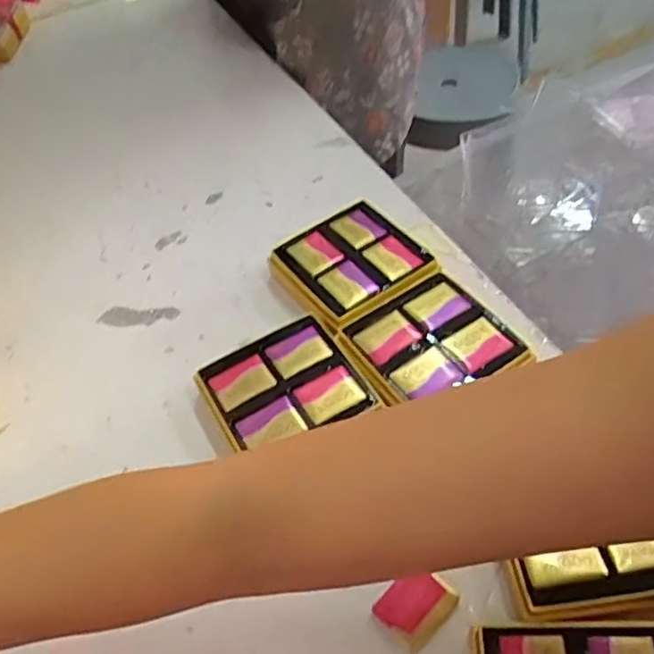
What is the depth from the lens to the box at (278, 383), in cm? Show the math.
Opposite edges: (219, 424), (349, 360)
True size parallel to the image plane ≈ 9.8 cm
Size in the image = √((349 - 219)² + (424 - 360)²) = 145 px
Focal length ≈ 650 px
Depth = focal length × true size / size in the image = 650 × 9.8 / 145 = 43.9 cm
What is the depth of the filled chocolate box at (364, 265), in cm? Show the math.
Opposite edges: (291, 296), (402, 230)
True size parallel to the image plane ≈ 10.0 cm
Size in the image = √((402 - 291)² + (296 - 230)²) = 129 px
Depth = focal length × true size / size in the image = 650 × 10.0 / 129 = 50.4 cm
